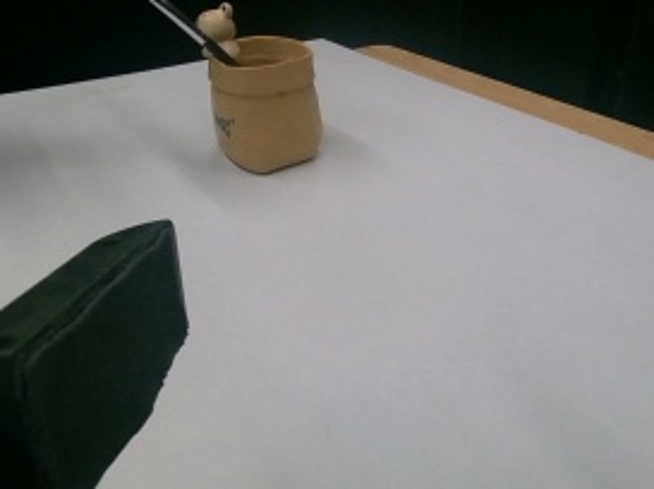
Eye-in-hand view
What's the actual width across the small tan ceramic cup? Use centimeters. Digits only.
7.0
